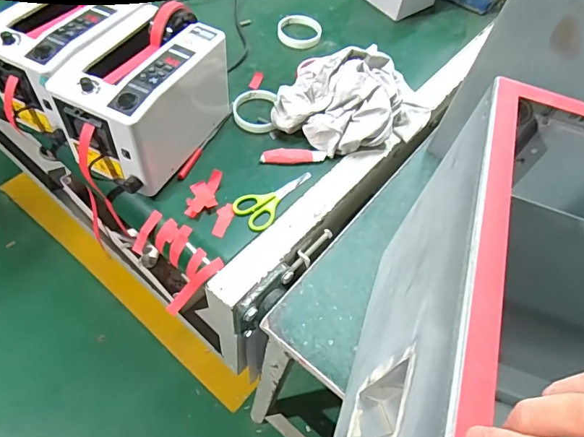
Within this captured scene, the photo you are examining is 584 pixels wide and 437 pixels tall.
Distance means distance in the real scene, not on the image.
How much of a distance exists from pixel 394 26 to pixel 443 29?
0.105 m

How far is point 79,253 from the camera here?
135.5 cm

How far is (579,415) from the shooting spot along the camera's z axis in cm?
16.3

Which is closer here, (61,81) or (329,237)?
(61,81)

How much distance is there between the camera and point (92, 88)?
52.3 centimetres

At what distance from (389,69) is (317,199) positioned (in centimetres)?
27.5

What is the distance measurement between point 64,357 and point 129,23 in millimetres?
987

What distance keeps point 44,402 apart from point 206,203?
34.95 inches

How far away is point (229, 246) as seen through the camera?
582 millimetres

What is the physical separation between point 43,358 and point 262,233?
0.960 metres

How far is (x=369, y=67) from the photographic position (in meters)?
0.710

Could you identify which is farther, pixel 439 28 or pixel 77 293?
pixel 77 293

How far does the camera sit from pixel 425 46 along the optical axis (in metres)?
0.846

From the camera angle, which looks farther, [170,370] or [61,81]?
[170,370]

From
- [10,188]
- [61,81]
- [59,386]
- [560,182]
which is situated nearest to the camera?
[61,81]

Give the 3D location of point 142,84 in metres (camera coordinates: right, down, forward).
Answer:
(-0.182, -0.163, 0.529)

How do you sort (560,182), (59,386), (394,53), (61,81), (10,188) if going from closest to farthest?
(61,81) → (560,182) → (394,53) → (59,386) → (10,188)

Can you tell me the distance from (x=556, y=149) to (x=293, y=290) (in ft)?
1.301

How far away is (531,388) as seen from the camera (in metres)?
0.515

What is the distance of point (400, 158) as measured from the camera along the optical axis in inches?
28.11

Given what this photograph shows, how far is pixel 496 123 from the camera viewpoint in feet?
1.015

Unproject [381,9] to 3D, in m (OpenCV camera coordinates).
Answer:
(0.188, -0.441, 0.914)

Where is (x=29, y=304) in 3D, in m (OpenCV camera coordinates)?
(-0.773, 0.254, 1.284)
